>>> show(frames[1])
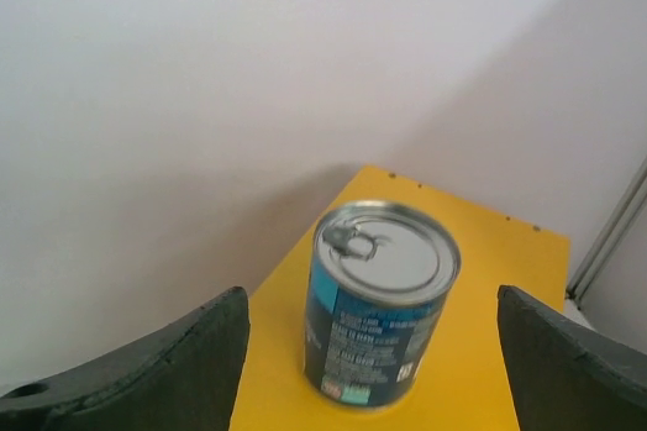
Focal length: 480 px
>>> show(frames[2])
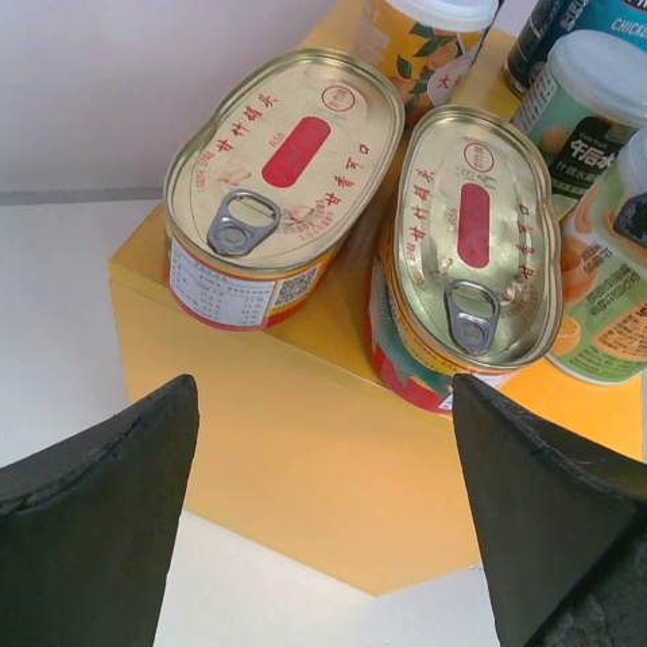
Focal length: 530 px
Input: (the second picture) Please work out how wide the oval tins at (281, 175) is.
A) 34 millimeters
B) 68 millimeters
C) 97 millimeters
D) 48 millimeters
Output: B
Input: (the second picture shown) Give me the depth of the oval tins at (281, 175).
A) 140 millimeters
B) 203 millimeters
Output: B
